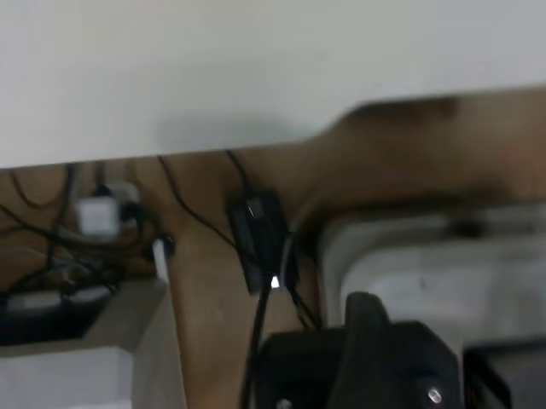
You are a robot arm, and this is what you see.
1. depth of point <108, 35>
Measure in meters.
I'd estimate 0.382 m.
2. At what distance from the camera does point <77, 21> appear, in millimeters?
378 mm.
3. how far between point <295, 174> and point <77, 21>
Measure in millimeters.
Approximately 218 mm.
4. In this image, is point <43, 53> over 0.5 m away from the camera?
no
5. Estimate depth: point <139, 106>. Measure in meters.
It's roughly 0.394 m from the lens.
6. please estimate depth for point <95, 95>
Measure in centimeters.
The depth is 39.0 cm.
